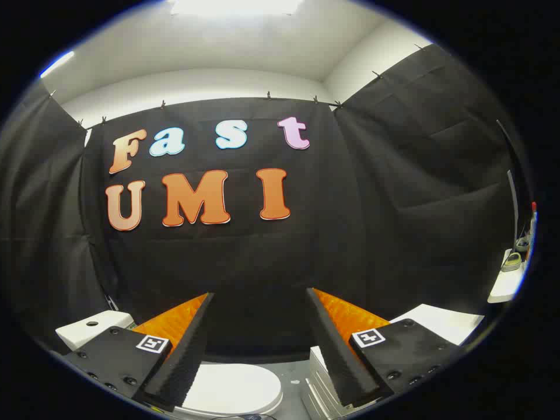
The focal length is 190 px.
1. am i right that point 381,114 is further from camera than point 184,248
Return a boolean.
True
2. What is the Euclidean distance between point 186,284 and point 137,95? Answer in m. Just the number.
2.10
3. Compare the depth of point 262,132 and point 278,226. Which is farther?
point 262,132
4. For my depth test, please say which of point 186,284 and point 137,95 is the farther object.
point 137,95
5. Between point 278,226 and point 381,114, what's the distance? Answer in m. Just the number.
1.25
